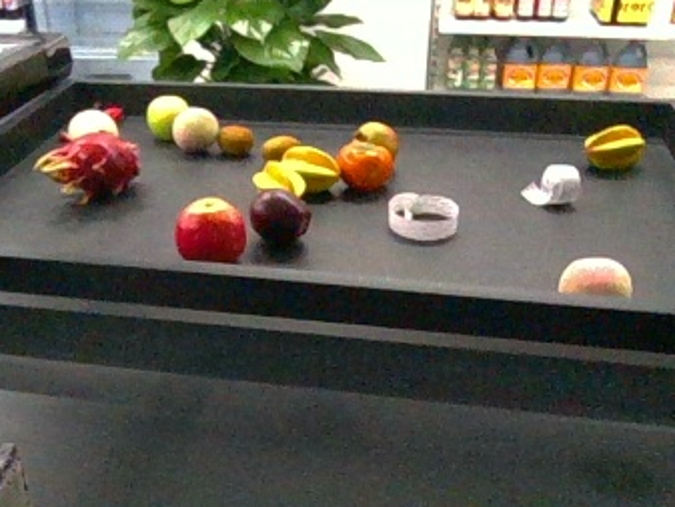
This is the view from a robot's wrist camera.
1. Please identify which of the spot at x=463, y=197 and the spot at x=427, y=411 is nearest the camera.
The spot at x=427, y=411
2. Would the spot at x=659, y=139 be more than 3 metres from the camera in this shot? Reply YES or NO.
NO
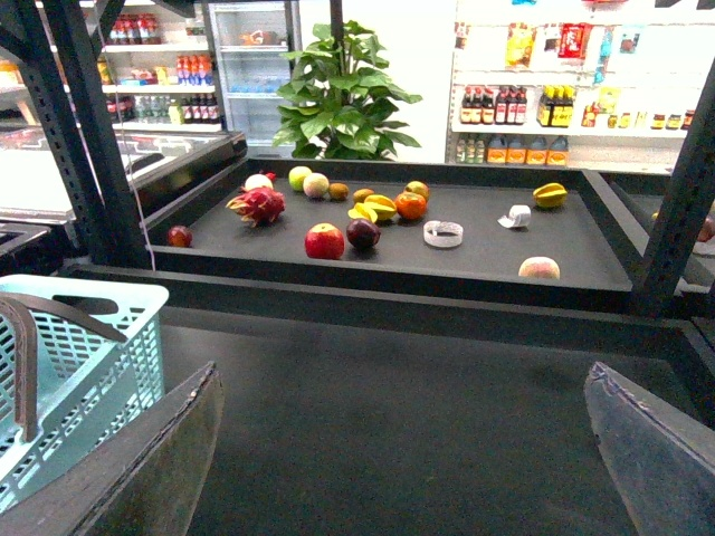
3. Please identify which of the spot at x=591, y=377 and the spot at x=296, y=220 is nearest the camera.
The spot at x=591, y=377
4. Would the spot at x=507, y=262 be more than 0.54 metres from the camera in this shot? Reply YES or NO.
YES
